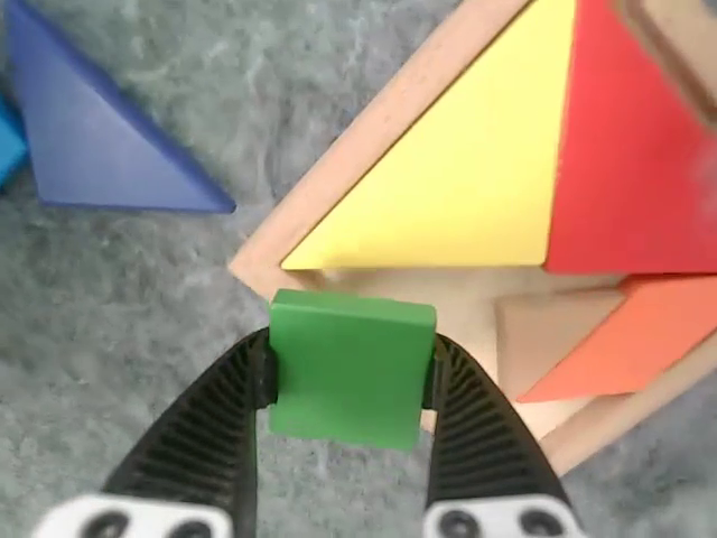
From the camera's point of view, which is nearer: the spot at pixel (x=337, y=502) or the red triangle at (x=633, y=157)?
The red triangle at (x=633, y=157)
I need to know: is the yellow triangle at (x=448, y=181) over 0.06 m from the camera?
Yes
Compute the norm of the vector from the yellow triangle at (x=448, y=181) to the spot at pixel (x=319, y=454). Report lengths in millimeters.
101 mm
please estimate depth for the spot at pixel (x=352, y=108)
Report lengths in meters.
0.129 m
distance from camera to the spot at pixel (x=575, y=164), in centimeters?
12.3 cm
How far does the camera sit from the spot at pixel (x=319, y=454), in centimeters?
16.8 cm
